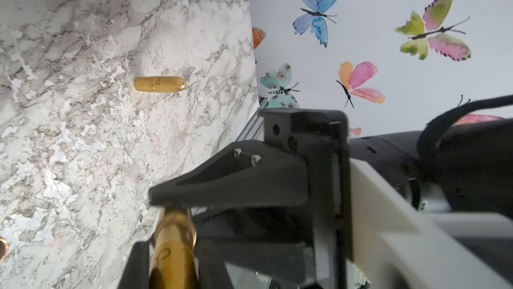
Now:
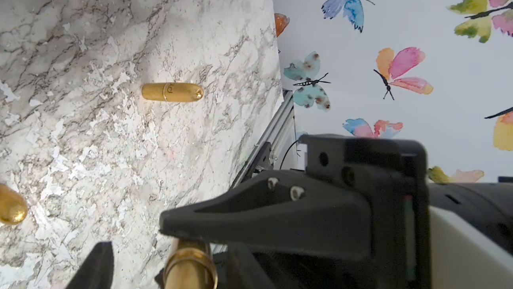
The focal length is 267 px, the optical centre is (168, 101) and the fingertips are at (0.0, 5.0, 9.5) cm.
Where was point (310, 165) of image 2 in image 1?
[267, 134]
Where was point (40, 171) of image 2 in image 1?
[50, 139]
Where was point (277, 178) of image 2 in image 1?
[241, 149]
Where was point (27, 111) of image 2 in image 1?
[42, 89]
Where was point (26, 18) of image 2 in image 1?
[46, 14]
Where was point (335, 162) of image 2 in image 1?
[284, 132]
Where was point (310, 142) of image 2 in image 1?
[266, 115]
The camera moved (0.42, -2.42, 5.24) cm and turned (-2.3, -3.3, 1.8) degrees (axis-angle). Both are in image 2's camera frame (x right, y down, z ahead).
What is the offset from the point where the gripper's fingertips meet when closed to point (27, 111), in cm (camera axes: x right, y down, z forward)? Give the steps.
Match in image 1: (42, 89)
Lens distortion: small
Without the rotation = (42, 89) rotated by (2.3, 3.3, -1.8) degrees = (60, 82)
Shift in x = 60 − 27 = 33 px
Pixels from centre = 60 − 168 = -108 px
Depth = (focal length × move right − pixels from centre × move ahead) / shift = (267 × 0.42 − (-108) × 5.24) / 33 = (112.14 − (-565.92)) / 33 = 678.06 / 33 = 20.5 cm
Right of the camera = (x − centre x) × depth / focal length = (27 − 168) × 20.5 / 267 = -10.8 cm
Down from the camera = (y − centre y) × depth / focal length = (111 − 101) × 20.5 / 267 = 0.8 cm
Offset = (right, down, depth) − fingertips = (-10.8, 0.8, 20.5) − (0.0, 5.0, 9.5) = (-10.8, -4.2, 11.0) cm
Would the fingertips close on that exact spot? no
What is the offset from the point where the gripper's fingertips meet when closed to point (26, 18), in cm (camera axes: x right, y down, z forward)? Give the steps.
Match in image 1: (46, 14)
Lens distortion: small
Without the rotation = (46, 14) rotated by (2.3, 3.3, -1.8) degrees = (60, 8)
Shift in x = 60 − 26 = 34 px
Pixels from centre = 60 − 168 = -108 px
Depth = (focal length × move right − pixels from centre × move ahead) / shift = (267 × 0.42 − (-108) × 5.24) / 34 = (112.14 − (-565.92)) / 34 = 678.06 / 34 = 19.9 cm
Right of the camera ≈ -10.6 cm
Down from the camera ≈ -5.9 cm
Offset = (right, down, depth) − fingertips = (-10.6, -5.9, 19.9) − (0.0, 5.0, 9.5) = (-10.6, -10.9, 10.4) cm
Would the fingertips close on that exact spot? no
